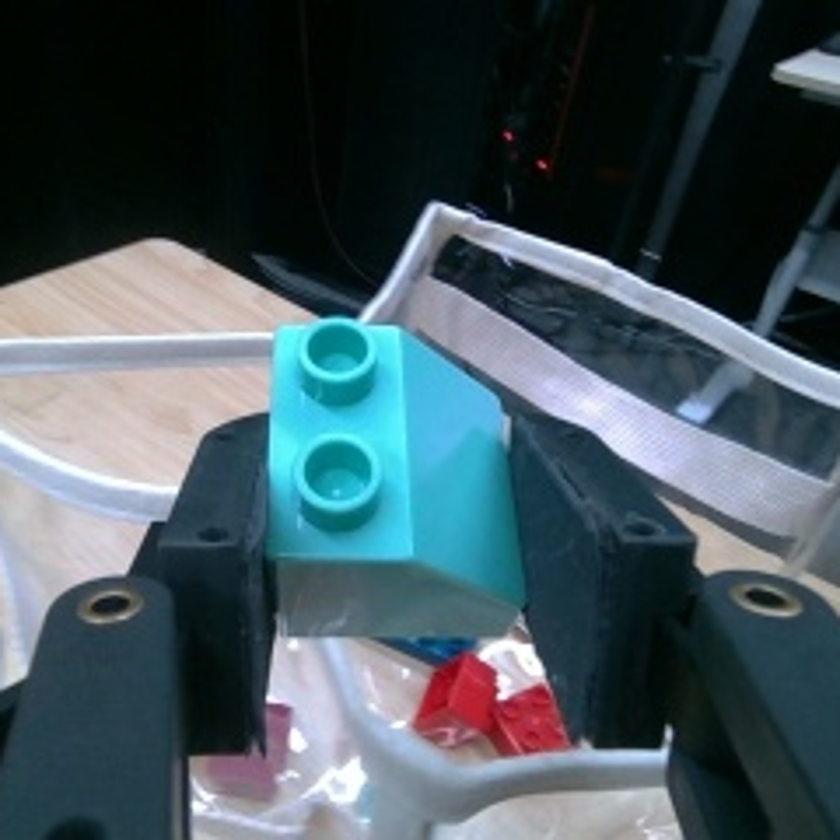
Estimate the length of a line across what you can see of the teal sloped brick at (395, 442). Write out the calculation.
True span ≈ 4.0 cm
Endpoints: (395, 327), (395, 635)
Span in pixels = 635 − 327 = 308 px
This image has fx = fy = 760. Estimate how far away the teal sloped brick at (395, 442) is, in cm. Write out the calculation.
Distance from the camera = focal length × true span / span in pixels = 760 × 4.0 / 308 = 9.9 cm
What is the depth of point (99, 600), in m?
0.068
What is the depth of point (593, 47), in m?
1.824
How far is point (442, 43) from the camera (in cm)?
145.5
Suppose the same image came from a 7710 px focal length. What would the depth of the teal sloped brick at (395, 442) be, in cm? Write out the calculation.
Distance from the camera = focal length × true span / span in pixels = 7710 × 4.0 / 308 = 100.1 cm
